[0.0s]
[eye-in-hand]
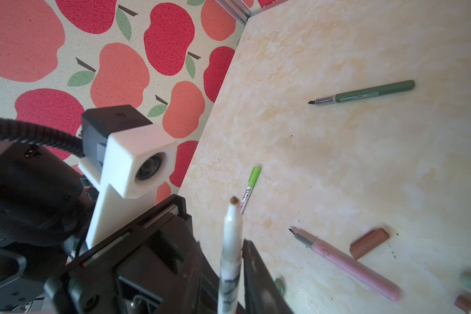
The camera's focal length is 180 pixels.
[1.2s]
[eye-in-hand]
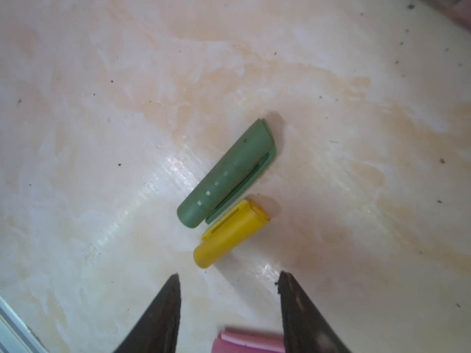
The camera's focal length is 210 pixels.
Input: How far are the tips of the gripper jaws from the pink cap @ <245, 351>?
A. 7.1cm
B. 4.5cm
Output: B
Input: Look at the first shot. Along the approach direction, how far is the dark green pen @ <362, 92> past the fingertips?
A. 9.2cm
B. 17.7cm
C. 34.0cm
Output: B
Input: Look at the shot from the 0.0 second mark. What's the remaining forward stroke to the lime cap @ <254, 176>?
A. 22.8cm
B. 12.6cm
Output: A
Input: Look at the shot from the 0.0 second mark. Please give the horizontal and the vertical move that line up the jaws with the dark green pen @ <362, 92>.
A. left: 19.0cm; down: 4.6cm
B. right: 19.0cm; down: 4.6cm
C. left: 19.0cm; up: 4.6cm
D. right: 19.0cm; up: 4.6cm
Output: D
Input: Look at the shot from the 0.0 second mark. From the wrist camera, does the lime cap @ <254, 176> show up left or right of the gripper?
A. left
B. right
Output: B
